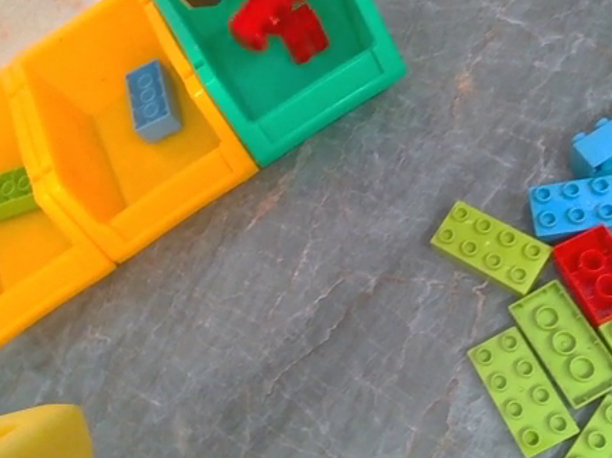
> Which lateral direction should the end effector move to line up with the lime green brick near (540, 423)?
Right.
> For moving the light blue lego near (566, 209) to the lime green brick near (540, 423), state the direction in the image: up or down.
Down.
> Does the light blue lego near (566, 209) have to be shifted right or left in the frame to come in line with the gripper?
Left.
